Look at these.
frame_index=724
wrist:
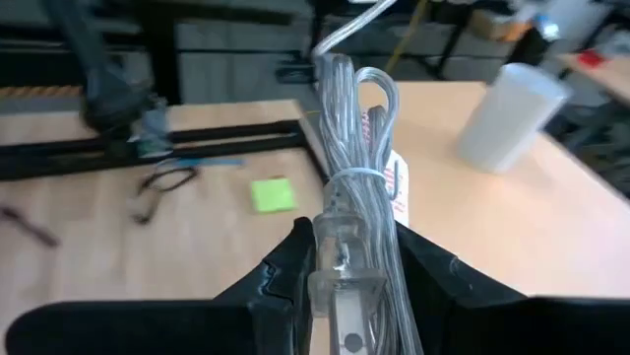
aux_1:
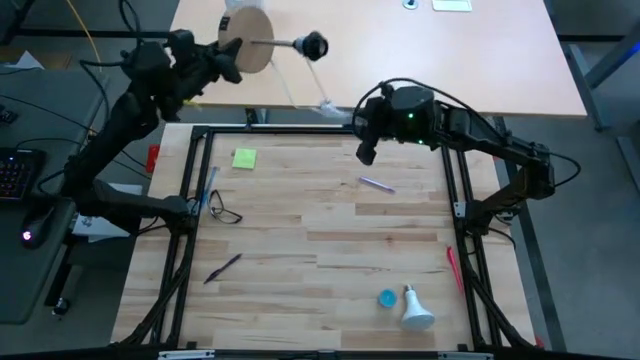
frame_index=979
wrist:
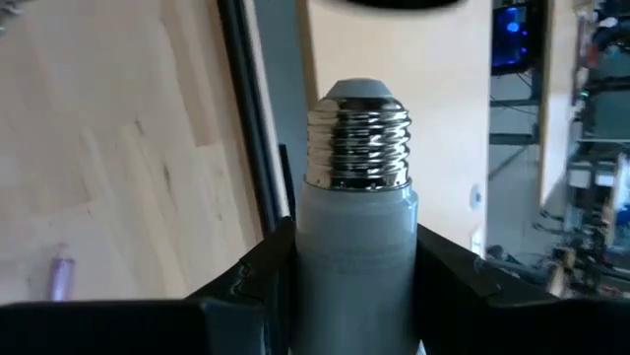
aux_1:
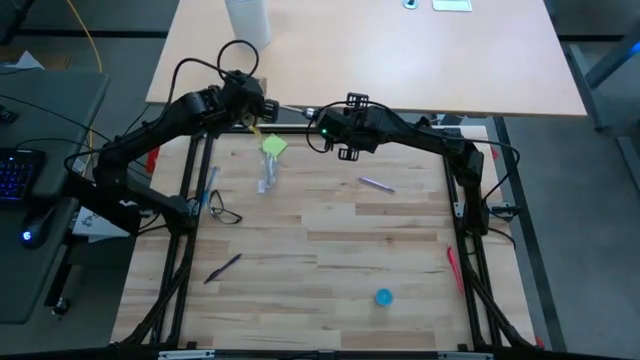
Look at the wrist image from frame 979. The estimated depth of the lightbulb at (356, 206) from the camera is 76 mm.
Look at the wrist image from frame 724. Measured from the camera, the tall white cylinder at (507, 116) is 755 mm away.
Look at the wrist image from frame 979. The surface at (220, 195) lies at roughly 331 mm from the camera.
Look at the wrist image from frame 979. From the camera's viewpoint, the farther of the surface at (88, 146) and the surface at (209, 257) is the surface at (209, 257).
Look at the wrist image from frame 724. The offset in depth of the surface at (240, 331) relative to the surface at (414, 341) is -41 mm.
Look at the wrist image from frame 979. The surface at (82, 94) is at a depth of 239 mm.
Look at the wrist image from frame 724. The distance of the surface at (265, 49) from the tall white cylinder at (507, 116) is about 2416 mm.
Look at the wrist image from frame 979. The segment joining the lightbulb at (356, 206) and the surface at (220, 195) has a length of 280 mm.
